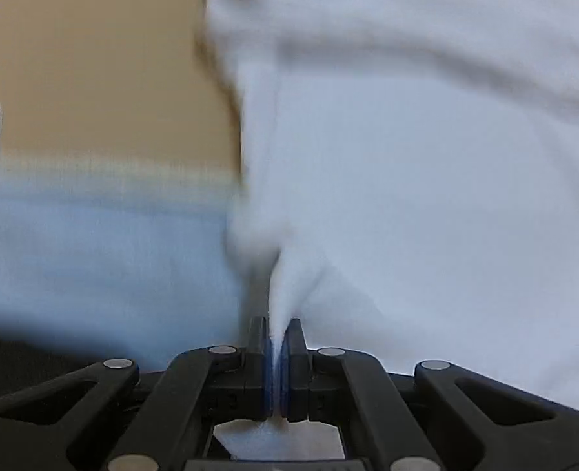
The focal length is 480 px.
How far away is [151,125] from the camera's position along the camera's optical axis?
29.7 cm

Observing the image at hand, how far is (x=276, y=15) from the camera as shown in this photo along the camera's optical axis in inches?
11.17

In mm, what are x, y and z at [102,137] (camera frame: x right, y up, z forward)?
(-122, 63, 291)

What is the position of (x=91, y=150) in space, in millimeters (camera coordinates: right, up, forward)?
(-128, 54, 288)

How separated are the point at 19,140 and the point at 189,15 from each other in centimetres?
15.3

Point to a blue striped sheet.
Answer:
(65, 246)

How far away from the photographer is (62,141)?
0.942 feet

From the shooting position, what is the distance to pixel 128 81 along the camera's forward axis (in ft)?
0.99

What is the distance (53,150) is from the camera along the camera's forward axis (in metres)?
0.28

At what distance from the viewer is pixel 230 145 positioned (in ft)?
0.97

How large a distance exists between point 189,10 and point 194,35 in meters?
0.03

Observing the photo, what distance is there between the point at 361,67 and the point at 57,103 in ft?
0.68

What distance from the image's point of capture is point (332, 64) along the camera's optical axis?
0.29 m

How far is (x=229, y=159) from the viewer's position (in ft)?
0.96

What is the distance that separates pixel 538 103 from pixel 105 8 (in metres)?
0.33

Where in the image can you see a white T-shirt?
[452,143]
